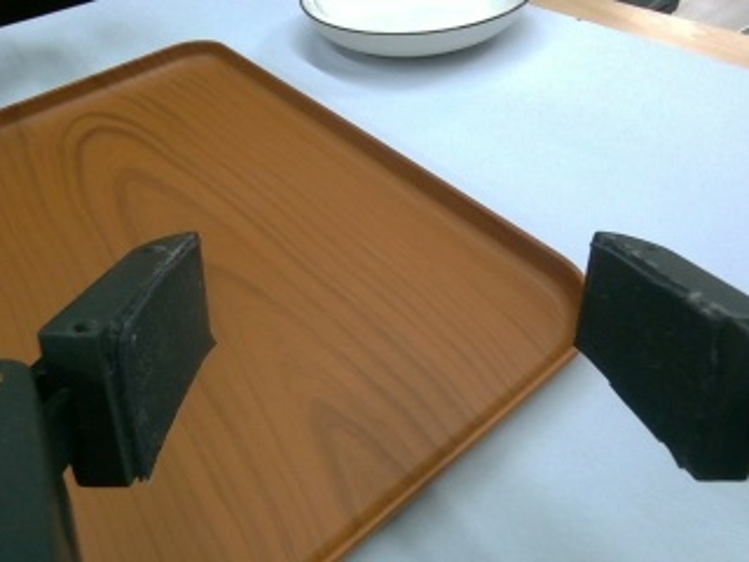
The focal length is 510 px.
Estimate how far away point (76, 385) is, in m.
0.073
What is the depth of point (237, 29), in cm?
45.3
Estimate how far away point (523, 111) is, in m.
0.320
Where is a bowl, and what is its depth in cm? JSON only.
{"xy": [389, 36], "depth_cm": 35.2}
